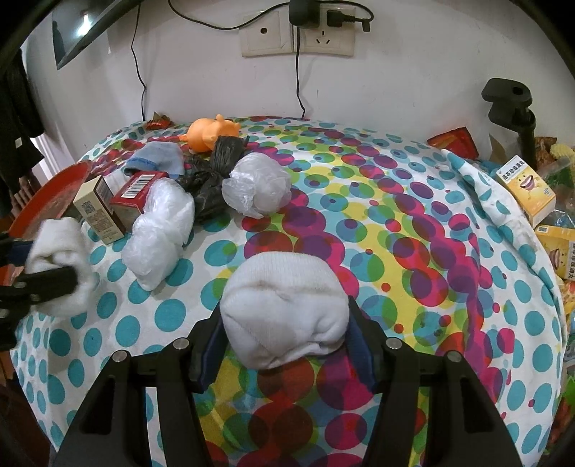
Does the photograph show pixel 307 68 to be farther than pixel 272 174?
Yes

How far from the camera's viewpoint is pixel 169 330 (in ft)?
0.391

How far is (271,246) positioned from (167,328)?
93mm

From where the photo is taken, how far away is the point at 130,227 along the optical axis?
0.164 m

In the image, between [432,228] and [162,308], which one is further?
[432,228]

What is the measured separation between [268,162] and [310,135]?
0.156m

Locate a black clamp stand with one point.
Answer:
(510,111)

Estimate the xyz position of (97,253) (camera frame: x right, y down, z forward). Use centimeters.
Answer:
(-19.2, 1.0, 16.3)

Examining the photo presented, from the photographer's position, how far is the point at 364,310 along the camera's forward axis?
0.123 metres

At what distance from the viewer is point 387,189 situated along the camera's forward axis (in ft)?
0.641

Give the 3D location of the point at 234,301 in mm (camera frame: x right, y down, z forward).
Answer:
(-21, 23, 85)

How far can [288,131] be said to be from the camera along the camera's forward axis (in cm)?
28.8

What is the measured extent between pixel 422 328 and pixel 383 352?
6.5cm

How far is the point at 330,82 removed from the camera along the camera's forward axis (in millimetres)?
257

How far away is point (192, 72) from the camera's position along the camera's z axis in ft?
0.933

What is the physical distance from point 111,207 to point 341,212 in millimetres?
206

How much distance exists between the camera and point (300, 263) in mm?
100

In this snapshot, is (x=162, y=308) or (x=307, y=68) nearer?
(x=162, y=308)
